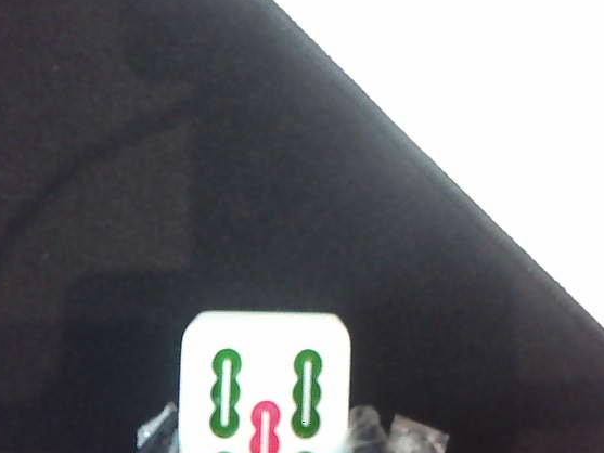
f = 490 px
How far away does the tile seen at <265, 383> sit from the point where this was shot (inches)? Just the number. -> 3.8
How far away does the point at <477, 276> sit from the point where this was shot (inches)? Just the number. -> 4.7
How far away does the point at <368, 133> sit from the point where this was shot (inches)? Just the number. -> 4.6
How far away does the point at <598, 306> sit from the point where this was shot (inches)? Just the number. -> 4.9
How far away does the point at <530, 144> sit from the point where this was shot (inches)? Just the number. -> 4.8
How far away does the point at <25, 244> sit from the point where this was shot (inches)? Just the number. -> 4.4
